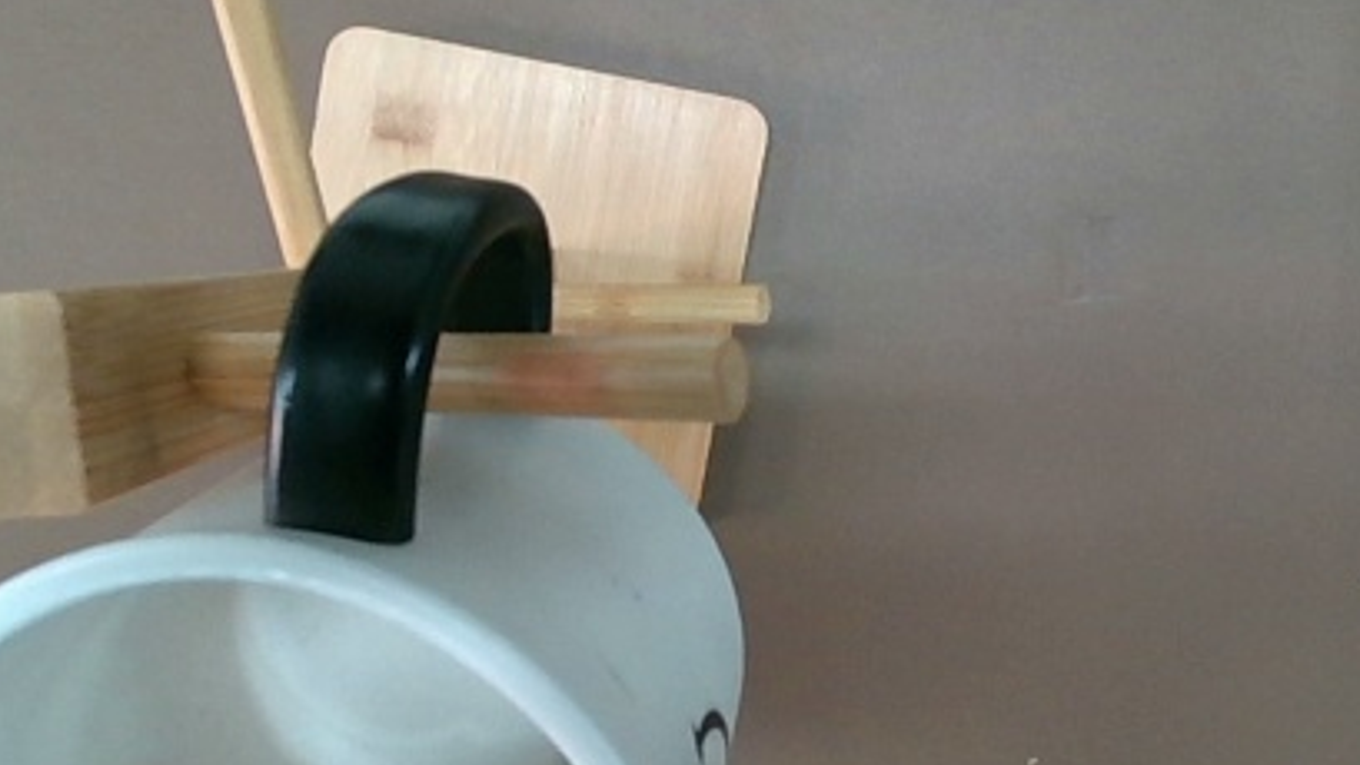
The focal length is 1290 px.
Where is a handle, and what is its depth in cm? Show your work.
Location: (437, 254)
Endpoints: (278, 522), (501, 179)
Span in pixels = √((501 − 278)² + (522 − 179)²) = 409 px
Real span ≈ 4.9 cm
Distance from the camera = focal length × real span ÷ span in pixels = 1290 × 4.9 ÷ 409 = 15.5 cm
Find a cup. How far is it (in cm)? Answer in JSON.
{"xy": [221, 746], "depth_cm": 19.2}
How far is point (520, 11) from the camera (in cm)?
46.7
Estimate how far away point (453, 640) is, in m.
0.13
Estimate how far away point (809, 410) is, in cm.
48.2
